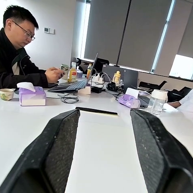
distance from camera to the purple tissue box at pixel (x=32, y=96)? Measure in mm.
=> 544 mm.
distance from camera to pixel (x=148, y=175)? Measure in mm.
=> 62 mm.
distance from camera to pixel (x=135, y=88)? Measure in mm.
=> 808 mm.
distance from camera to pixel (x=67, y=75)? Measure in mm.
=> 1160 mm.
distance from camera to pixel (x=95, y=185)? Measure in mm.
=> 241 mm.
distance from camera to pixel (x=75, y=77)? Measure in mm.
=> 1143 mm.
